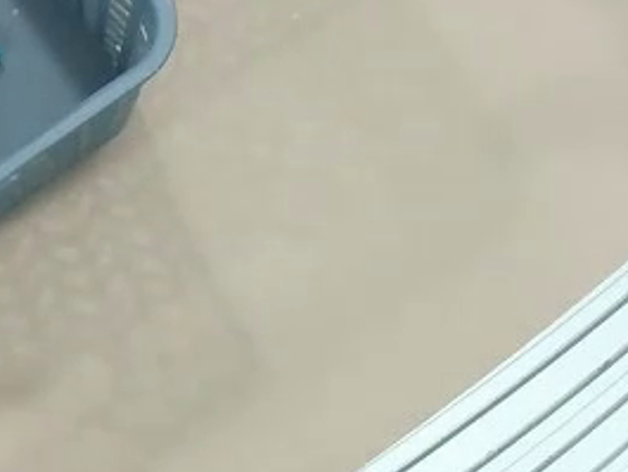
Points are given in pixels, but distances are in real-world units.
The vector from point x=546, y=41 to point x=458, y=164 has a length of 86 mm.
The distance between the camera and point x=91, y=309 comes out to 374 mm.
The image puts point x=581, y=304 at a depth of 584 mm.
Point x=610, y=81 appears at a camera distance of 439 mm.
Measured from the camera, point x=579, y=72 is 435 mm away.
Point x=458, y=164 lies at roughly 416 mm from the camera.
